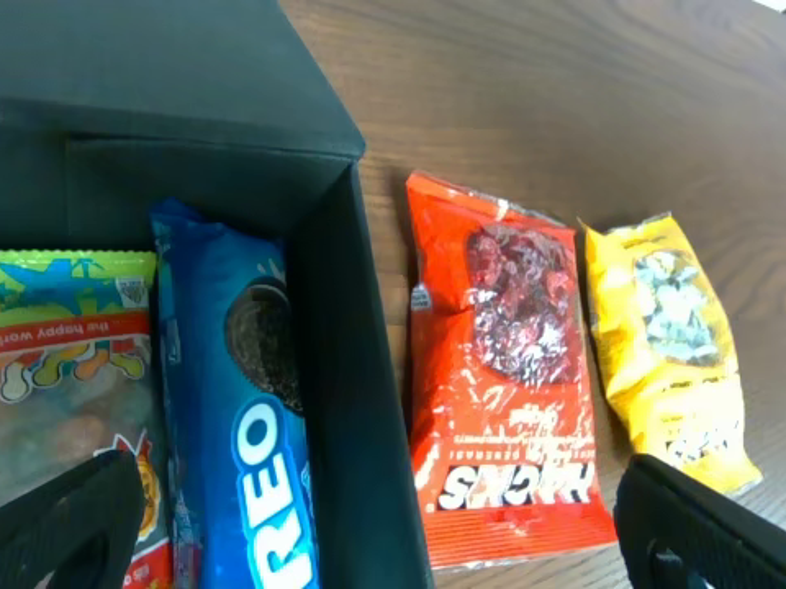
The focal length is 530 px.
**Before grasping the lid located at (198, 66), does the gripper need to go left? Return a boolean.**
True

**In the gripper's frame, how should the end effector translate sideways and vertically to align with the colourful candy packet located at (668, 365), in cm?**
15.9 centimetres to the right / 8.8 centimetres down.

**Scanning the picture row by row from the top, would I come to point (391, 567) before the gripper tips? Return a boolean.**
False.

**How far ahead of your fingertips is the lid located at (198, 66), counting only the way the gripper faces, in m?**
0.099 metres.

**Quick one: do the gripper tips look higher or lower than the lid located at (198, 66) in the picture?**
Lower.

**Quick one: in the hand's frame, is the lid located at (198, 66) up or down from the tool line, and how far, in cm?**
6.4 centimetres up.

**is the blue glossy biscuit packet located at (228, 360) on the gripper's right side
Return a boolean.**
False

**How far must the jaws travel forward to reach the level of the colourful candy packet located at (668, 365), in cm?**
16.9 centimetres.

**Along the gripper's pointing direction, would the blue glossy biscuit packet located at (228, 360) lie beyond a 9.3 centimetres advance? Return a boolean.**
False

